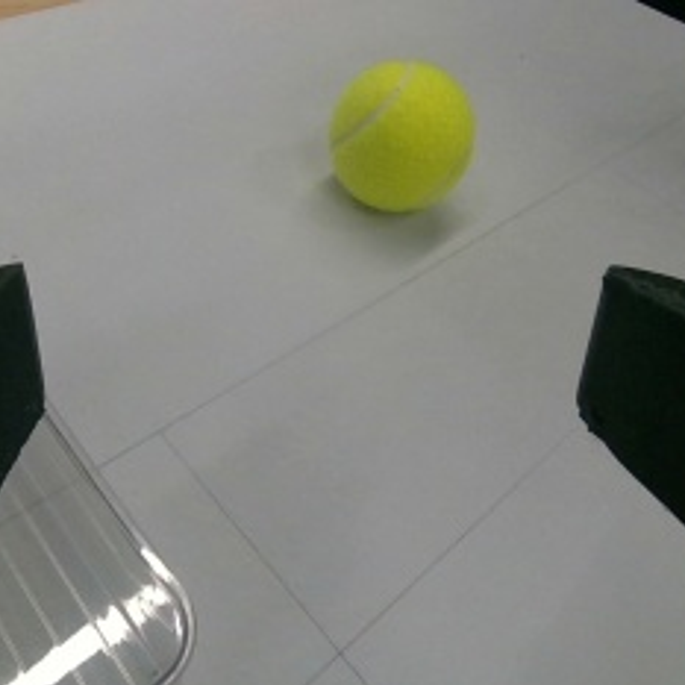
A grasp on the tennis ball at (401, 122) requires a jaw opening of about 6.3 centimeters.
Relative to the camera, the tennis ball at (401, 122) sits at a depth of 26.7 centimeters.
